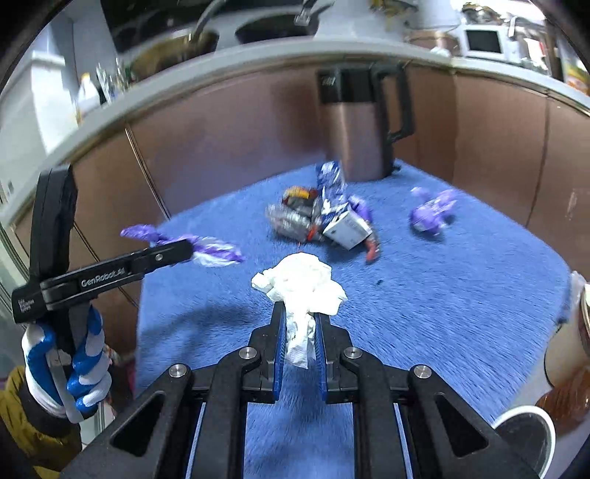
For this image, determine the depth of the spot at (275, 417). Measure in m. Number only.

0.149

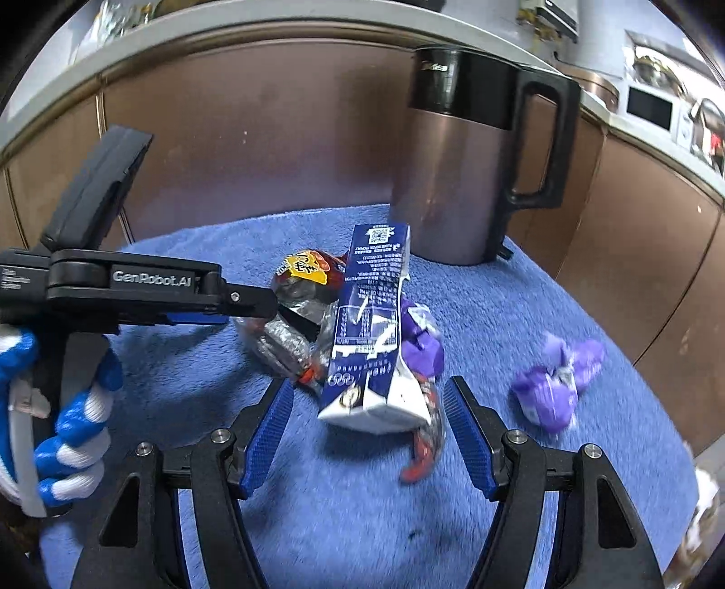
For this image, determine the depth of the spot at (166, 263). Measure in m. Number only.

0.091

